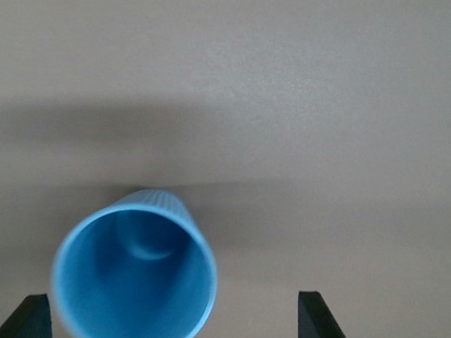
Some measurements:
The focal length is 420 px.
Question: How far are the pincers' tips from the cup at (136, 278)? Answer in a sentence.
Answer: Measured from the fingertips, the cup at (136, 278) is 0.129m away.

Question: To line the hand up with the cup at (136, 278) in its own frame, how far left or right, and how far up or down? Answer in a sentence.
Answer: To line the gripper up with the cup at (136, 278) in its own frame, it should move 0.033m left and 0.043m down.

